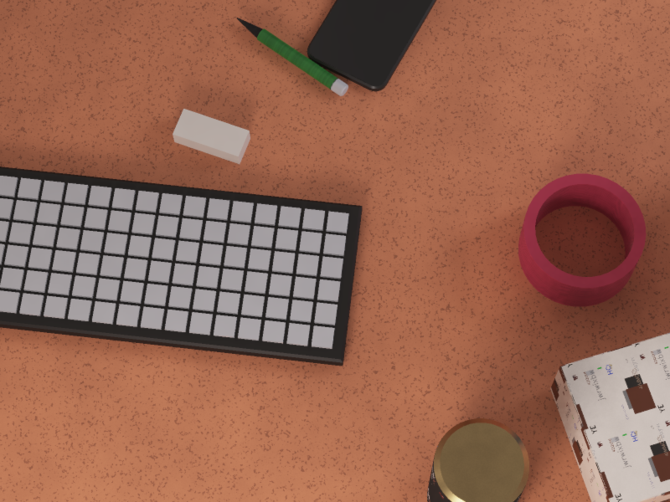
> The marker at (296,58): less than 3 m from camera?
A. Yes
B. No
A
> Need depth of the keyboard at (177,265) from the camera.
A. 0.29 m
B. 1.33 m
C. 0.63 m
B
> Now find how far the keyboard at (177,265) is from the marker at (296,58).
A. 0.20 m
B. 0.09 m
C. 0.13 m
A
> Quick one: depth of the surface at (407,321)?
A. 2.72 m
B. 1.33 m
B
> Give me the range from the camera to the block at (211,135).
A. 0.71 m
B. 0.37 m
C. 0.19 m
D. 1.37 m
D
